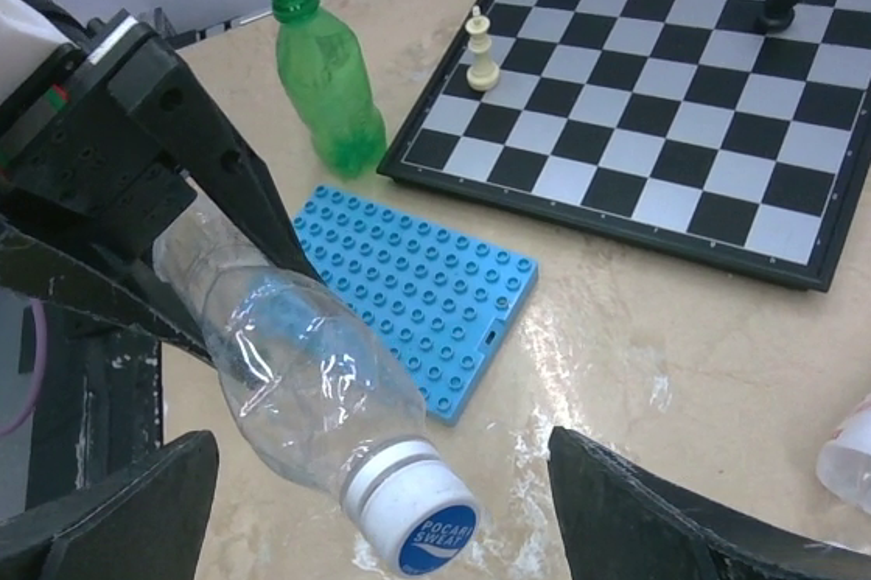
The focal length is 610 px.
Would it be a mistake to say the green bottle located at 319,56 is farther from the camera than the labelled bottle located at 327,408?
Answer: no
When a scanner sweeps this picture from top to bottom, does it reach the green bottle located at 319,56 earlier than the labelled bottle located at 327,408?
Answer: yes
